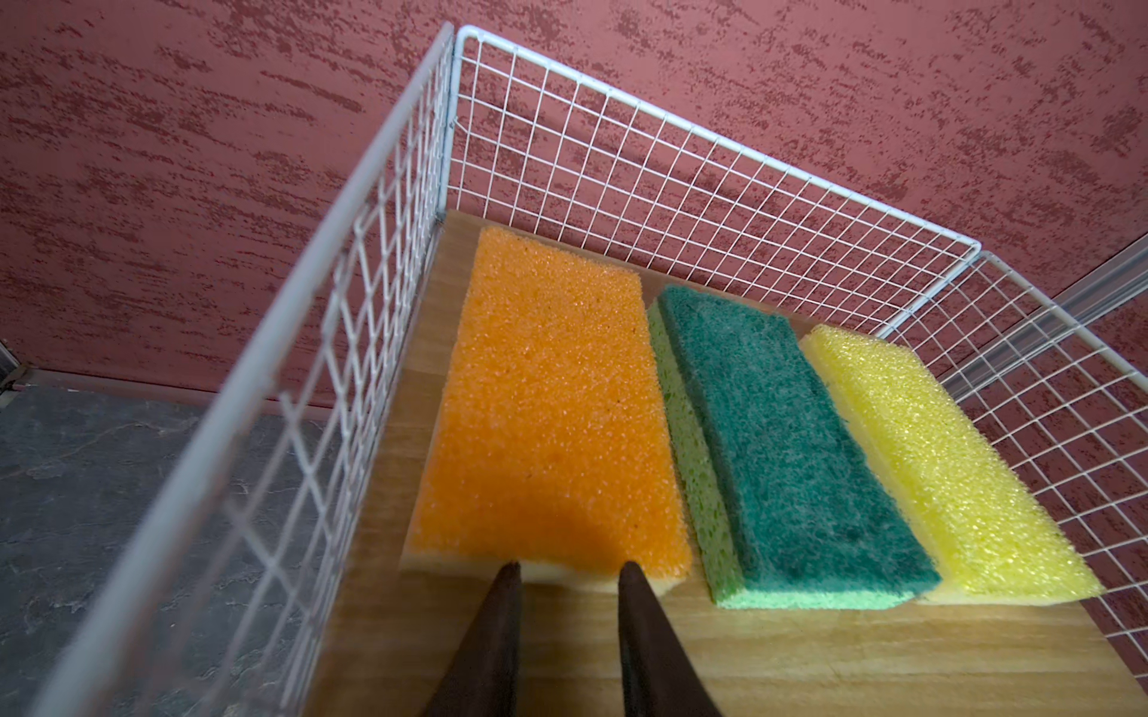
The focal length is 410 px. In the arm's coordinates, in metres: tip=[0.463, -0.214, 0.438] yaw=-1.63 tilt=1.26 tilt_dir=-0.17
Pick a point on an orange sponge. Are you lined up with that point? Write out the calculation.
Orange sponge: at (547, 486)
Where the gripper would land if lowered straight down: (566, 589)
Gap right in the image: about -0.007 m
Gap up in the image: about 0.020 m
Image right, in the arm's axes = (cos(yaw), sin(yaw)) = (cos(-1.63), sin(-1.63)) = (-0.059, -0.998)
Image up, in the arm's axes = (-sin(yaw), cos(yaw)) = (0.998, -0.059)
Move = gap right * image right + gap up * image up = -0.007 * (-0.059, -0.998) + 0.020 * (0.998, -0.059) = (0.020, 0.006) m
New position = tip + move = (0.463, -0.214) + (0.020, 0.006) = (0.483, -0.208) m
Distance to move = sqrt(0.020^2 + 0.006^2) = 0.021 m
Lined up (within 0.02 m)? 0.021 >= 0.02, so no
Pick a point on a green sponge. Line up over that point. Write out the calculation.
Green sponge: at (827, 548)
Where the gripper would land if lowered straight down: (566, 589)
Gap right in the image: about 0.076 m
Gap up in the image: about 0.015 m
Image right, in the arm's axes = (cos(yaw), sin(yaw)) = (cos(-1.63), sin(-1.63)) = (-0.059, -0.998)
Image up, in the arm's axes = (-sin(yaw), cos(yaw)) = (0.998, -0.059)
Move = gap right * image right + gap up * image up = 0.076 * (-0.059, -0.998) + 0.015 * (0.998, -0.059) = (0.010, -0.077) m
New position = tip + move = (0.463, -0.214) + (0.010, -0.077) = (0.473, -0.291) m
Distance to move = sqrt(0.010^2 + (-0.077)^2) = 0.078 m
Lined up before moving (within 0.02 m)? 0.078 >= 0.02, so no
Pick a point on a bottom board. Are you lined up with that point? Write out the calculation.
Bottom board: at (930, 661)
Where the gripper would land if lowered straight down: (566, 589)
Gap right in the image: about 0.131 m
Gap up in the image: about -0.005 m
Image right, in the arm's axes = (cos(yaw), sin(yaw)) = (cos(-1.63), sin(-1.63)) = (-0.059, -0.998)
Image up, in the arm's axes = (-sin(yaw), cos(yaw)) = (0.998, -0.059)
Move = gap right * image right + gap up * image up = 0.131 * (-0.059, -0.998) + (-0.005) * (0.998, -0.059) = (-0.013, -0.130) m
New position = tip + move = (0.463, -0.214) + (-0.013, -0.130) = (0.450, -0.344) m
Distance to move = sqrt((-0.013)^2 + (-0.130)^2) = 0.131 m
Lined up (within 0.02 m)? 0.131 >= 0.02, so no
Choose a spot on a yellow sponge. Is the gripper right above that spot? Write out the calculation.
Yellow sponge: at (1006, 558)
Where the gripper would land if lowered straight down: (566, 589)
Gap right in the image: about 0.160 m
Gap up in the image: about 0.021 m
Image right, in the arm's axes = (cos(yaw), sin(yaw)) = (cos(-1.63), sin(-1.63)) = (-0.059, -0.998)
Image up, in the arm's axes = (-sin(yaw), cos(yaw)) = (0.998, -0.059)
Move = gap right * image right + gap up * image up = 0.160 * (-0.059, -0.998) + 0.021 * (0.998, -0.059) = (0.012, -0.161) m
New position = tip + move = (0.463, -0.214) + (0.012, -0.161) = (0.475, -0.375) m
Distance to move = sqrt(0.012^2 + (-0.161)^2) = 0.161 m
Lined up (within 0.02 m)? 0.161 >= 0.02, so no
